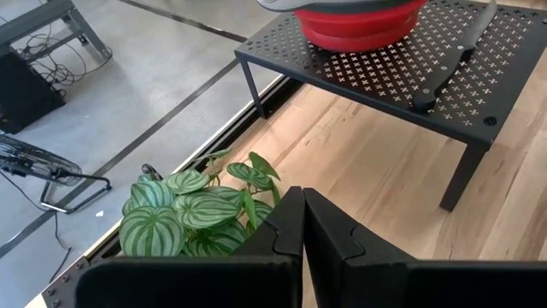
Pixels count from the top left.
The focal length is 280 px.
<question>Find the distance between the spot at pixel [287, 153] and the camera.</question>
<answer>Approx. 43.2 cm</answer>
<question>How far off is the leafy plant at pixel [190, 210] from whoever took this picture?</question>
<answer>Approx. 24.3 cm</answer>
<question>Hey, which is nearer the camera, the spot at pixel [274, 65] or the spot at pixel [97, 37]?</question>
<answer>The spot at pixel [274, 65]</answer>
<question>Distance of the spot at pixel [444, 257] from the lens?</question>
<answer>Approx. 30.4 cm</answer>
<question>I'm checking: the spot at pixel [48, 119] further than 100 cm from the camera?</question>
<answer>Yep</answer>
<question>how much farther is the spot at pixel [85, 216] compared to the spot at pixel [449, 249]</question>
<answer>Approx. 123.0 cm</answer>
